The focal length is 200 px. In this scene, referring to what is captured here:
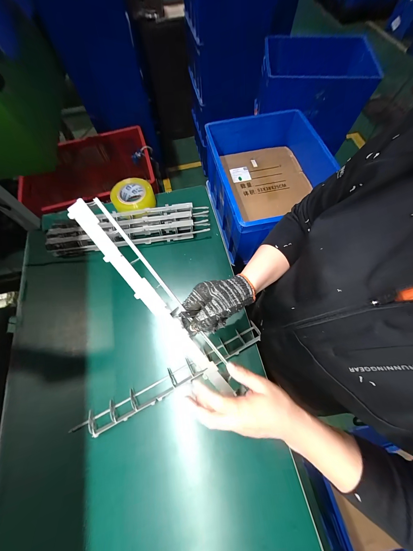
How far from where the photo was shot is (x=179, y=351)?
1.647 ft

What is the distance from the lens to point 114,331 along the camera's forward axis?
50.4 centimetres

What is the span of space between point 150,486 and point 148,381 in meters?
0.19

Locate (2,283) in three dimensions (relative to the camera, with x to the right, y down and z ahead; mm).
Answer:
(-1575, 58, 1557)

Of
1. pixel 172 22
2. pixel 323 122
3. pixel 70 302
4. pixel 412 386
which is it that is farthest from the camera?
pixel 172 22

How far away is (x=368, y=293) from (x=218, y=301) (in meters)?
0.17

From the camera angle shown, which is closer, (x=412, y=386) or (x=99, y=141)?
(x=412, y=386)

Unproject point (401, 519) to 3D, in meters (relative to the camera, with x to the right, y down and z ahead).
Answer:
(0.215, 0.269, 0.222)

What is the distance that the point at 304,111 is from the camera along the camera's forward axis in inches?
39.65

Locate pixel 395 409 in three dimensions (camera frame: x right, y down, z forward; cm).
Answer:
(17.3, 12.3, 18.5)

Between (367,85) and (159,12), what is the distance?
139.9 cm

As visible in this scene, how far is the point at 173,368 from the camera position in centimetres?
48.7

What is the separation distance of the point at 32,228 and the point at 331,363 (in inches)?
33.11

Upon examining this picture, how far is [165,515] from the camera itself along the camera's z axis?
383 millimetres

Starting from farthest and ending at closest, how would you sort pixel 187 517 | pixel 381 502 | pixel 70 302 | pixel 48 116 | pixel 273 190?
pixel 48 116
pixel 273 190
pixel 70 302
pixel 187 517
pixel 381 502

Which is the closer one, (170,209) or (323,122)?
(170,209)

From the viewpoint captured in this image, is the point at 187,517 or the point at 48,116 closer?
the point at 187,517

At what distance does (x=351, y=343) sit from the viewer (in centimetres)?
20.8

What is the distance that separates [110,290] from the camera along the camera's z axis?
0.52 metres

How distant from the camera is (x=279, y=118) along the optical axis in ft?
2.76

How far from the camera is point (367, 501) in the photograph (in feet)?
0.76

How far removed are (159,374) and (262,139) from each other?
1.01 meters
